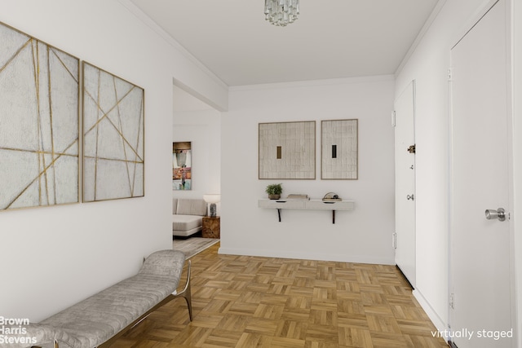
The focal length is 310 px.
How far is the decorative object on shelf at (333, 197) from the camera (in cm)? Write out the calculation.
Edge pixels: (322, 199), (341, 199)
Real size: about 28.8 cm
Apparent size = 341 - 322 = 19 px
Distance = focal length * real size / apparent size = 310 * 28.8 / 19 = 469.9 cm
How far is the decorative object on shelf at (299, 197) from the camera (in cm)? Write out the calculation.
Edge pixels: (286, 196), (309, 197)
Real size: about 34.3 cm
Apparent size = sqrt((309 - 286)^2 + (197 - 196)^2) = 23 px
Distance = focal length * real size / apparent size = 310 * 34.3 / 23 = 462.3 cm
